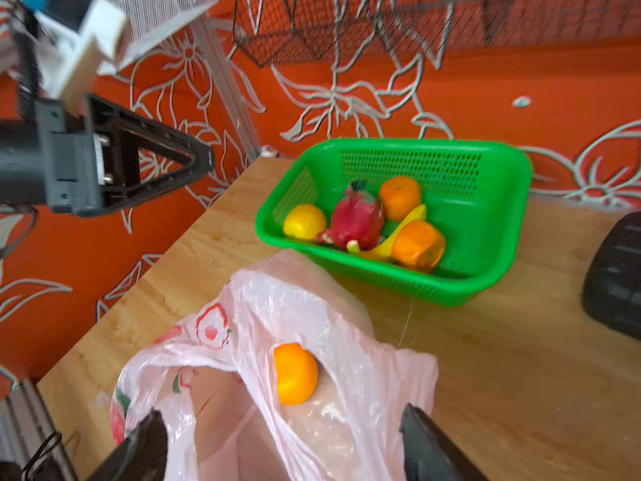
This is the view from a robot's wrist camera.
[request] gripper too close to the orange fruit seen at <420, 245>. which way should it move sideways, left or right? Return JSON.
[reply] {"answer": "left"}
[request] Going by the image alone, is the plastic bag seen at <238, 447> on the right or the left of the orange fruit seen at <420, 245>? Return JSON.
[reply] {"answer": "left"}
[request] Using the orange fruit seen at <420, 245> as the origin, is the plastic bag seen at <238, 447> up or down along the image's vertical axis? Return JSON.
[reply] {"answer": "down"}
